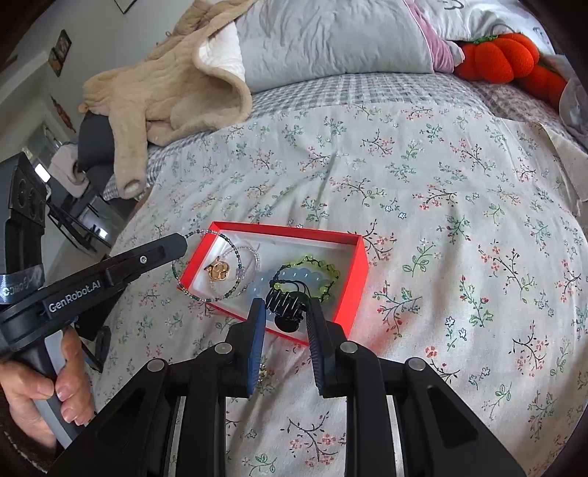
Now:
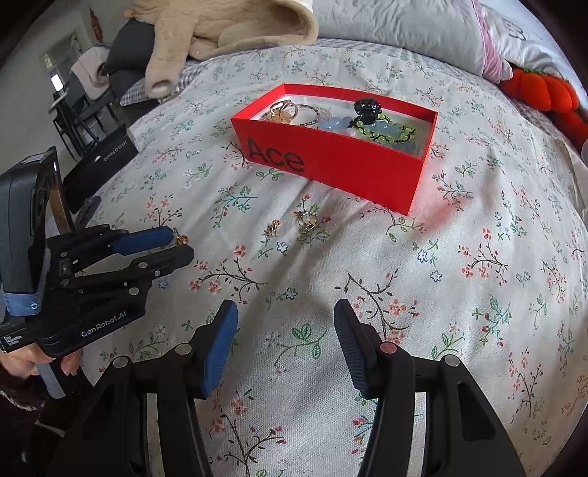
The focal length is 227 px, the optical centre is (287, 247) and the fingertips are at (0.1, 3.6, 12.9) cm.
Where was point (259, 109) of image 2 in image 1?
[197, 267]
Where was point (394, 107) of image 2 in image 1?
[318, 237]
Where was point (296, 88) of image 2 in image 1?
[225, 225]
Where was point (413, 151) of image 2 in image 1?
[332, 308]
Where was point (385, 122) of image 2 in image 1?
[306, 268]
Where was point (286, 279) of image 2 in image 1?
[249, 421]
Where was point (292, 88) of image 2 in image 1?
[224, 226]
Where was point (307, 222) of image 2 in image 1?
[259, 372]
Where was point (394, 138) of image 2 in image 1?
[313, 293]
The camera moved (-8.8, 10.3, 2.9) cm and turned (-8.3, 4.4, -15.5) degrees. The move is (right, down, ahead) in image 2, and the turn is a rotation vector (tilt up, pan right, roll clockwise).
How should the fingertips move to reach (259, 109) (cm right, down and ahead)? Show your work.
Match in image 1: (197, 267)
Lens distortion: too large to triangulate
Depth: about 21.3 cm
Right of the camera: about -3.1 cm
Down from the camera: about -15.1 cm
Offset = (right, down, depth) - fingertips = (-3.1, -15.1, 21.3) - (0.1, 3.6, 12.9) = (-3.2, -18.7, 8.4) cm
Would closing now pinch that exact spot? no
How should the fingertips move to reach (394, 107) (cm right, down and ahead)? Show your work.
Match in image 1: (318, 237)
Lens distortion: too large to triangulate
Depth: about 17.0 cm
Right of the camera: about 10.4 cm
Down from the camera: about -13.6 cm
Offset = (right, down, depth) - fingertips = (10.4, -13.6, 17.0) - (0.1, 3.6, 12.9) = (10.3, -17.2, 4.1) cm
Would closing now pinch that exact spot? no
